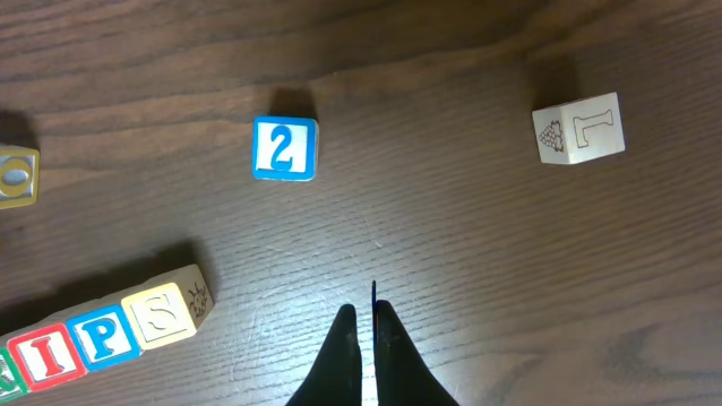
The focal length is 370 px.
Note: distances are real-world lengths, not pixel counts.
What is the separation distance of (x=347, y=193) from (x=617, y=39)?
177 millimetres

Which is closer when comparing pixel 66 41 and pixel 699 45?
pixel 66 41

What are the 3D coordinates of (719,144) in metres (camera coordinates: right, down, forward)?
(0.215, -0.035, 0.221)

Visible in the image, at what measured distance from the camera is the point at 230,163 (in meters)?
0.204

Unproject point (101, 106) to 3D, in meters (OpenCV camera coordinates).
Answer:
(-0.141, -0.052, 0.196)

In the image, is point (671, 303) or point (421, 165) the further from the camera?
point (671, 303)

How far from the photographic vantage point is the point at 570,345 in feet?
0.763

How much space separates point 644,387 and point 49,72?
1.318 feet

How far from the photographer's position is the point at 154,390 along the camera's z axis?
0.220 meters

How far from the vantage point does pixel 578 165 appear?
21.7 cm

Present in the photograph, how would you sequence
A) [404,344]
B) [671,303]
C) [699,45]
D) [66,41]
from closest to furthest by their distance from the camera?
[404,344]
[66,41]
[699,45]
[671,303]

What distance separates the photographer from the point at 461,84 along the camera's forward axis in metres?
0.206

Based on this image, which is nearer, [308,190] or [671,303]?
[308,190]

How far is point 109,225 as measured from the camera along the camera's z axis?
204mm

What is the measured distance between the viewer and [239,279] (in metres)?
0.213

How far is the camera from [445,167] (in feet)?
0.696

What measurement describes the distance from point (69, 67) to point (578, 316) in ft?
1.074

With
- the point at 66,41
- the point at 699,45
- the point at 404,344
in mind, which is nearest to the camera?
the point at 404,344

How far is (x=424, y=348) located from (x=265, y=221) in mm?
124

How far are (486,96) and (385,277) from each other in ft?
0.392

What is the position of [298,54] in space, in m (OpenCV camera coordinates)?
(-0.034, -0.081, 0.198)

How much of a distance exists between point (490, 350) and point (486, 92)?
0.514 feet

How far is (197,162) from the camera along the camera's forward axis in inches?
7.98
